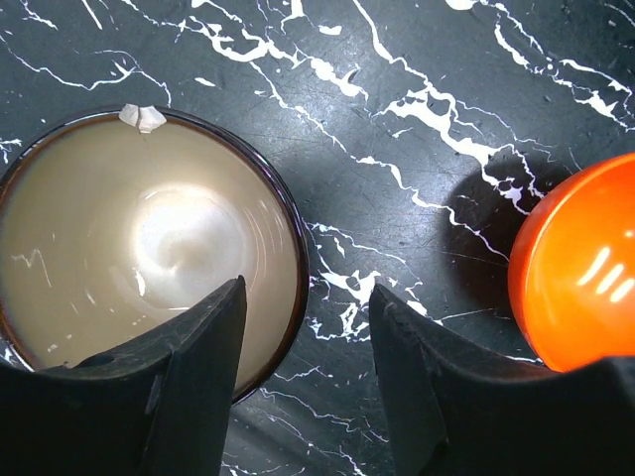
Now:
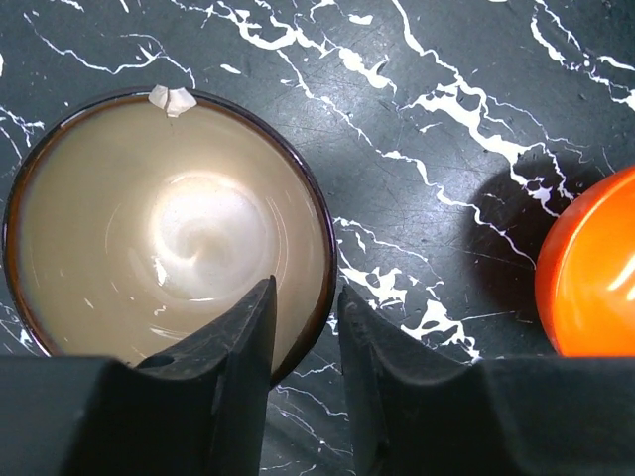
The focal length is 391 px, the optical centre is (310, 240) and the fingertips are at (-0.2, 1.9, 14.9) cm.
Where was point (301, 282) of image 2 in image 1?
[277, 289]
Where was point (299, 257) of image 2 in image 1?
[274, 264]
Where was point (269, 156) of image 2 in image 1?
[241, 168]
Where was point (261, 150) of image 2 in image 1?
[233, 163]
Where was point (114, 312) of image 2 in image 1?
[96, 325]
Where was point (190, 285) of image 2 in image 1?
[171, 294]
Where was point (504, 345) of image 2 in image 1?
[484, 341]
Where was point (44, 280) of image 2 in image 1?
[24, 297]
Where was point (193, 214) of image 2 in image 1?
[173, 226]
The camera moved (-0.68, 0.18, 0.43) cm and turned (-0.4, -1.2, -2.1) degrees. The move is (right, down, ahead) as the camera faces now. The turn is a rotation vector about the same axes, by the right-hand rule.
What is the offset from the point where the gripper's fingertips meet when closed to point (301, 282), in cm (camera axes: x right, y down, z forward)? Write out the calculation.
Same point in image 1: (277, 289)
Lens distortion: small
With the camera's turn undone = (277, 289) rotated by (0.4, 1.2, 2.1) degrees = (284, 285)
Parallax in x = 284 - 301 = -17 px
Pixels from centre = 284 - 310 = -26 px
Depth = (focal length * move right - pixels from centre * move ahead) / parallax = (391 * (-0.68) - (-26) * 0.43) / (-17) = (-265.88 - (-11.18)) / (-17) = -254.7 / (-17) = 15.0 cm
Right of the camera = (x - centre x) * depth / focal length = (301 - 310) * 15.0 / 391 = -0.3 cm
Down from the camera = (y - centre y) * depth / focal length = (282 - 240) * 15.0 / 391 = 1.6 cm
Offset = (right, down, depth) - fingertips = (-0.3, 1.6, 15.0) - (-0.2, 1.9, 14.9) = (-0.1, -0.3, 0.1) cm
Would closing now pinch that exact spot? yes
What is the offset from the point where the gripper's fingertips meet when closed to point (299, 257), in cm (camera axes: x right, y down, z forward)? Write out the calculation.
Same point in image 1: (274, 264)
Lens distortion: small
With the camera's turn undone = (274, 264) rotated by (0.4, 1.2, 2.1) degrees = (281, 260)
Parallax in x = 281 - 299 = -18 px
Pixels from centre = 281 - 310 = -29 px
Depth = (focal length * move right - pixels from centre * move ahead) / parallax = (391 * (-0.68) - (-29) * 0.43) / (-18) = (-265.88 - (-12.47)) / (-18) = -253.41 / (-18) = 14.1 cm
Right of the camera = (x - centre x) * depth / focal length = (299 - 310) * 14.1 / 391 = -0.4 cm
Down from the camera = (y - centre y) * depth / focal length = (257 - 240) * 14.1 / 391 = 0.6 cm
Offset = (right, down, depth) - fingertips = (-0.4, 0.6, 14.1) - (-0.2, 1.9, 14.9) = (-0.2, -1.3, -0.8) cm
Would closing now pinch that exact spot? maybe
